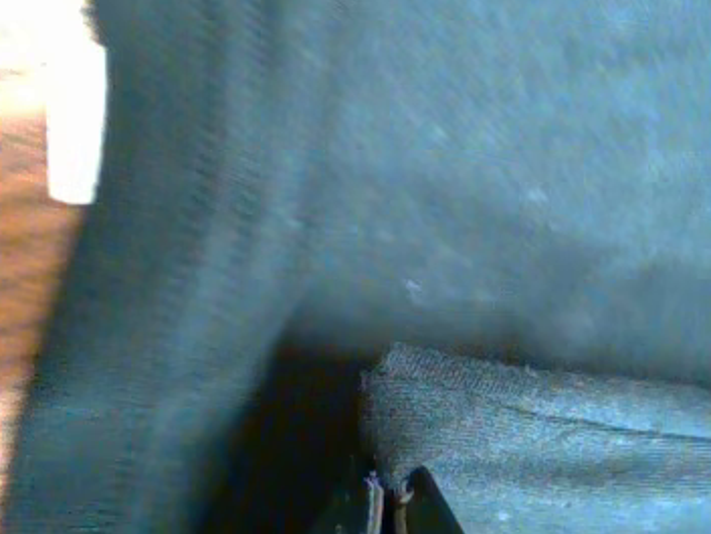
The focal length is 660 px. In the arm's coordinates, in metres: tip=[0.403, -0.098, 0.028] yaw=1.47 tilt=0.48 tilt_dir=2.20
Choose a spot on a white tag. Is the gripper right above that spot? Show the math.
White tag: at (77, 61)
Spot straight below the gripper: (311, 393)
Gap right in the picture ~ -0.040 m
Gap up in the picture ~ 0.062 m
Picture right, in the arm's axes = (cos(yaw), sin(yaw)) = (cos(1.47), sin(1.47)) = (0.101, 0.995)
Picture up, in the arm's axes = (-sin(yaw), cos(yaw)) = (-0.995, 0.101)
Move = gap right * picture right + gap up * picture up = -0.040 * (0.101, 0.995) + 0.062 * (-0.995, 0.101) = (-0.066, -0.034) m
Goal = tip + move = (0.403, -0.098) + (-0.066, -0.034) = (0.337, -0.132) m
Length of the move = sqrt((-0.066)**2 + (-0.034)**2) = 0.074 m
Lined up (within 0.02 m)? 0.074 >= 0.02, so no
